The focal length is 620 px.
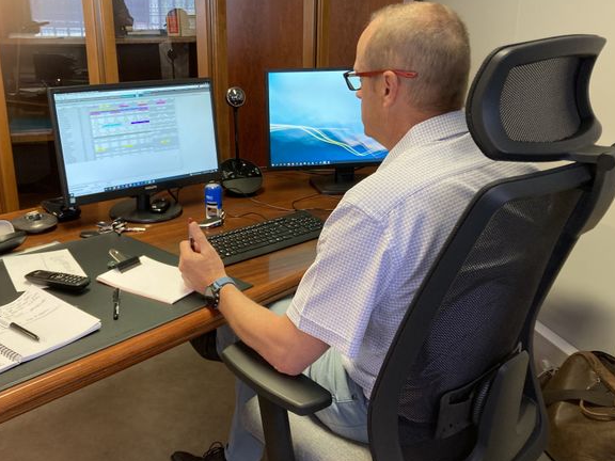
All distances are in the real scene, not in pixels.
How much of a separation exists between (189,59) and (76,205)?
1.00 meters

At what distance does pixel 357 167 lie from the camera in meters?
2.29

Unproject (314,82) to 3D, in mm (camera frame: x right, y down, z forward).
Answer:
(23, -501, 2126)

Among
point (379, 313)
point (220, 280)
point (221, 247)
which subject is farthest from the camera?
point (221, 247)

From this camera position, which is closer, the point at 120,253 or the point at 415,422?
the point at 415,422

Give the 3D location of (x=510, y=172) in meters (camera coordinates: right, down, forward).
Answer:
(0.35, -0.10, 1.09)

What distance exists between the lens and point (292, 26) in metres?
2.62

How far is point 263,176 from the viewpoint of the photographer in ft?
7.88

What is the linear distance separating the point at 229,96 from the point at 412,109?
3.90 feet

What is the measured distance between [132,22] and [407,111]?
158 centimetres

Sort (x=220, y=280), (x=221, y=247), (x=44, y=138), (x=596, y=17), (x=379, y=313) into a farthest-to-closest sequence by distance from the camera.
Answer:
(x=44, y=138) > (x=596, y=17) > (x=221, y=247) > (x=220, y=280) > (x=379, y=313)

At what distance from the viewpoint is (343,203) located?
40.8 inches

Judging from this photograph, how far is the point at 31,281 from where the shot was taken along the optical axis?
140 cm

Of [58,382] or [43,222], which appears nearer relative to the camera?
[58,382]

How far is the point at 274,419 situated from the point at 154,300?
40 cm

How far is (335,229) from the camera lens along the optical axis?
1.03 metres

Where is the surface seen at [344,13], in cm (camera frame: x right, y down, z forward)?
(15, -92, 267)

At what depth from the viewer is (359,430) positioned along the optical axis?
3.85 feet

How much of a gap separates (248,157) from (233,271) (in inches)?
51.1

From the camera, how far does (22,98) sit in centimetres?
225

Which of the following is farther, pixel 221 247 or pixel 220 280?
pixel 221 247

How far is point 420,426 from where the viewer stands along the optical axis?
1.09m

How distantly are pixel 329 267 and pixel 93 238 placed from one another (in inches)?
35.1
